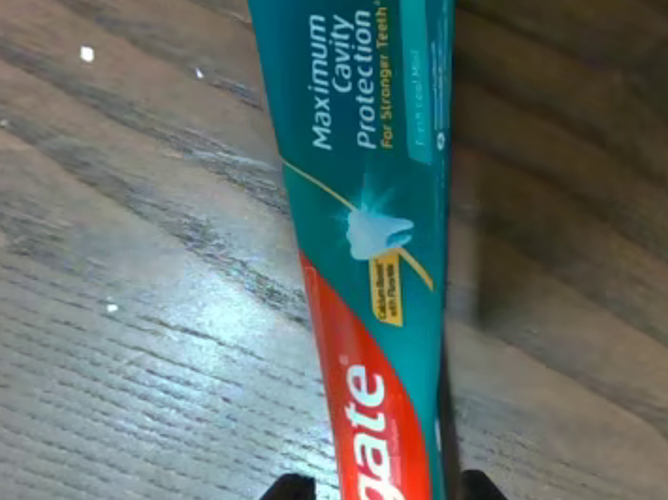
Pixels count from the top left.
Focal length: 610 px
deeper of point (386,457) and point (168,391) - point (168,391)
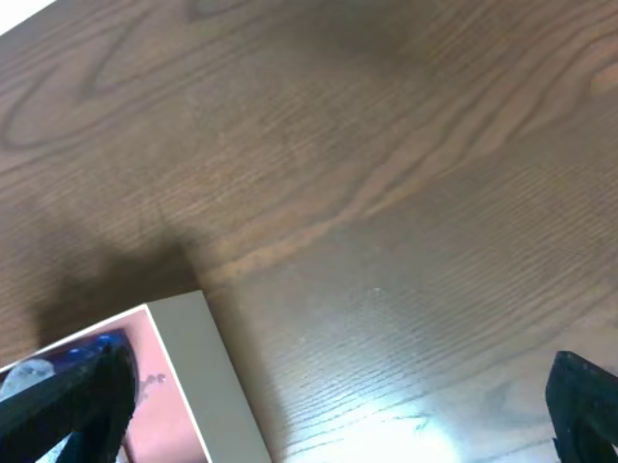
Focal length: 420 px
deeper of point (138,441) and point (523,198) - point (138,441)
